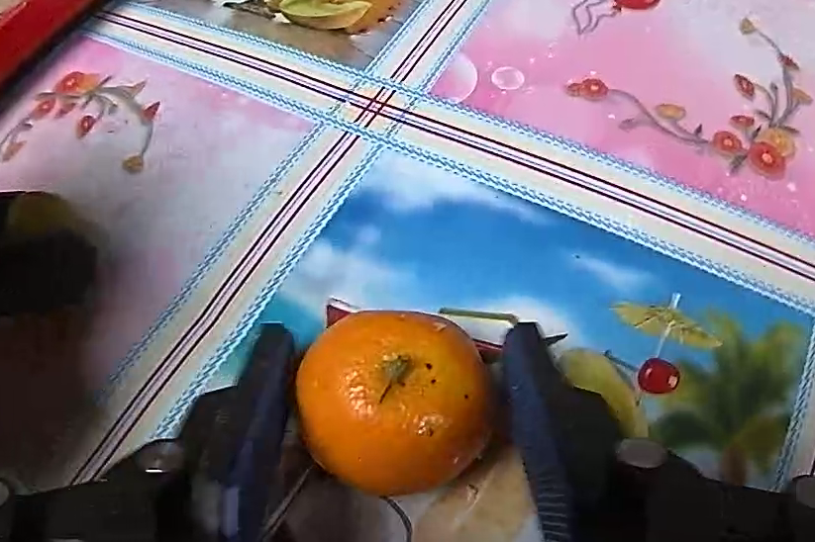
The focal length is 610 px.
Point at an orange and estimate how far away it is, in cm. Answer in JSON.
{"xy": [392, 401], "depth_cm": 9.6}
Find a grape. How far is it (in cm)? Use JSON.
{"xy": [38, 211], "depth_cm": 14.3}
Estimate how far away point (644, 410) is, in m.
0.117
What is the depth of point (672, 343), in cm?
12.5
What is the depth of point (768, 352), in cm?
12.0
